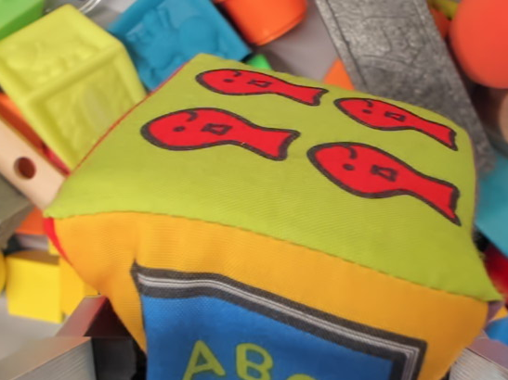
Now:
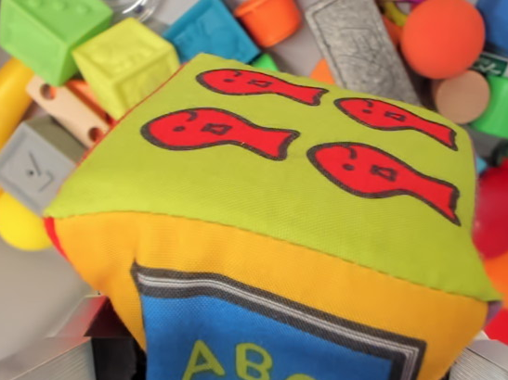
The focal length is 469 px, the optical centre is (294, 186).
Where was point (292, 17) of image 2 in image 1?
[295, 2]
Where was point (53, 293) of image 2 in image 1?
out of view
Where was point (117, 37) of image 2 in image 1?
[46, 32]
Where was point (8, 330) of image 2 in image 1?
out of view
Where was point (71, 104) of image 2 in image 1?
out of view
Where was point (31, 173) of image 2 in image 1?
out of view
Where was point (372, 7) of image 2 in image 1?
out of view
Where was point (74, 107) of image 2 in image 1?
out of view
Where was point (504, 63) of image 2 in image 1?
out of view
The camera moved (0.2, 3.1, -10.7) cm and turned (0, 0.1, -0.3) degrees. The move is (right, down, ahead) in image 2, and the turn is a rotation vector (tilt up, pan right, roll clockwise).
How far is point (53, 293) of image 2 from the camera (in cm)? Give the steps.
Match in image 1: out of view, so can't triangulate
Estimated depth ≈ 45.0 cm
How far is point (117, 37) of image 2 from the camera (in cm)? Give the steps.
Match in image 1: (46, 32)
Lens distortion: small
Corrected for the turn = (46, 32) rotated by (0, -0.1, 0.3) degrees = (46, 31)
Disparity in x = 46 - 117 = -71 px
Pixels from centre = 46 - 294 = -248 px
Depth = (focal length * move right - pixels from centre * move ahead) / disparity = (469 * 0.2 - (-248) * (-10.7)) / (-71) = (93.8 - 2653.6) / (-71) = -2559.8 / (-71) = 36.1 cm
